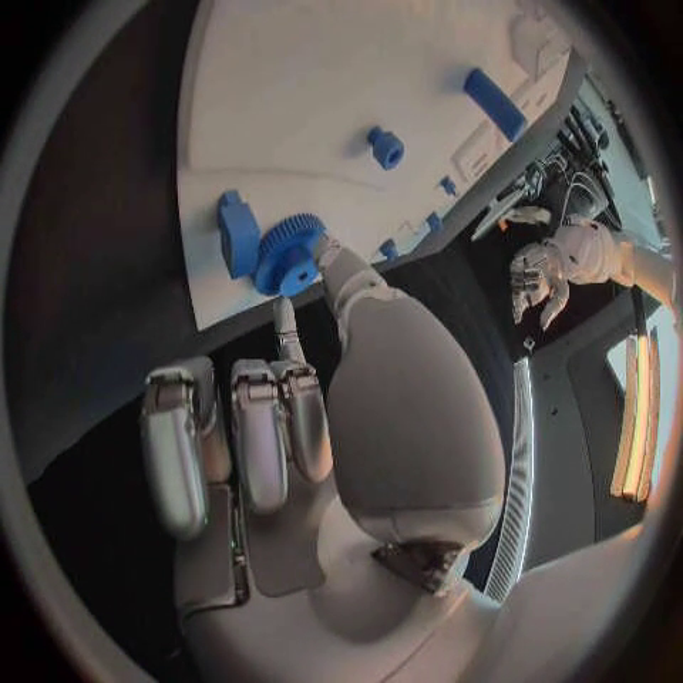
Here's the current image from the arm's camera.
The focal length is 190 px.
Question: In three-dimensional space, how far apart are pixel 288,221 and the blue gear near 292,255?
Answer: Around 1.7 cm

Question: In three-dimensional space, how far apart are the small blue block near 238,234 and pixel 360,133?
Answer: Around 6.8 cm

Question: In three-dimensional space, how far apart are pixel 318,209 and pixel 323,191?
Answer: Around 1.4 cm

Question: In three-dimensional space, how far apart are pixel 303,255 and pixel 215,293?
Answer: Around 6.5 cm

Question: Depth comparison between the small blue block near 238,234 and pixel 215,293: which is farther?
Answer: Pixel 215,293

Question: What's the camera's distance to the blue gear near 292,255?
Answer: Around 11.3 cm

